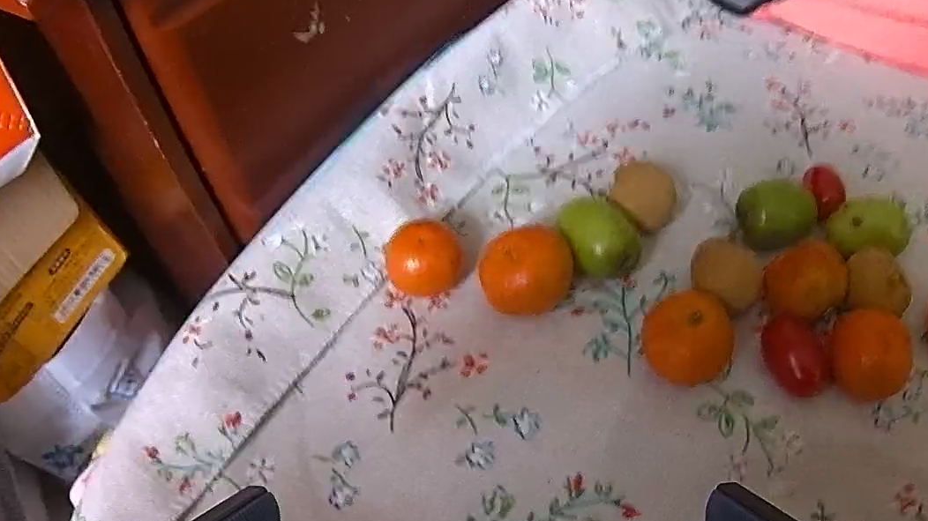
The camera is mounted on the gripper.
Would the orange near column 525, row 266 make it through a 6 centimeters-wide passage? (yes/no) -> Yes
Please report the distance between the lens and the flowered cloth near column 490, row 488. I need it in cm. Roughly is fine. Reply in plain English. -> The flowered cloth near column 490, row 488 has a depth from the camera of 21 centimeters.
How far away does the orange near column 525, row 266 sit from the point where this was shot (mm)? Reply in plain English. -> Looking through the camera, the orange near column 525, row 266 is about 231 millimeters away.
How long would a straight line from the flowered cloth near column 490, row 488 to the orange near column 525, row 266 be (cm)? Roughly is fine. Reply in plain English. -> The Euclidean distance from the flowered cloth near column 490, row 488 to the orange near column 525, row 266 measures 8 centimeters.
